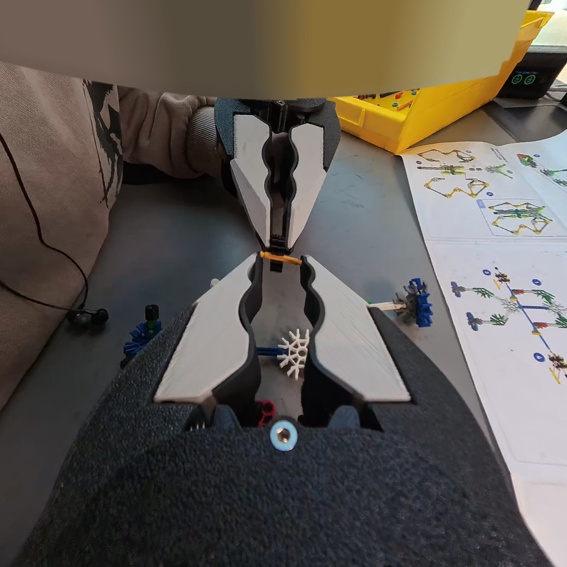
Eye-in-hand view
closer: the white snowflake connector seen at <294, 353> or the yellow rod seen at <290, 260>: the yellow rod
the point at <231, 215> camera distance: 11.3 in
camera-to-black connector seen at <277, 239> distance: 5.7 in
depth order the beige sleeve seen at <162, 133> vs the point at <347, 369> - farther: the beige sleeve seen at <162, 133>
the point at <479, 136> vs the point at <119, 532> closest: the point at <119, 532>
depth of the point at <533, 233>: 9.4 in
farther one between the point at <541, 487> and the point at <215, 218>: the point at <215, 218>
